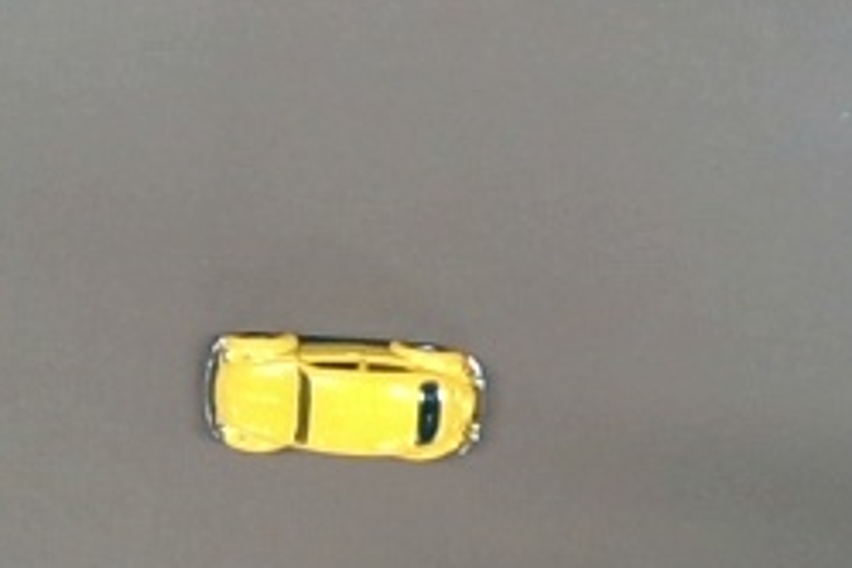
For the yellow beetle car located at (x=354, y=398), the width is 45 millimeters.
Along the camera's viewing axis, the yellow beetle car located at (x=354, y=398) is 521 millimeters out.
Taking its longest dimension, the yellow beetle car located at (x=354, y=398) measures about 112 millimeters.
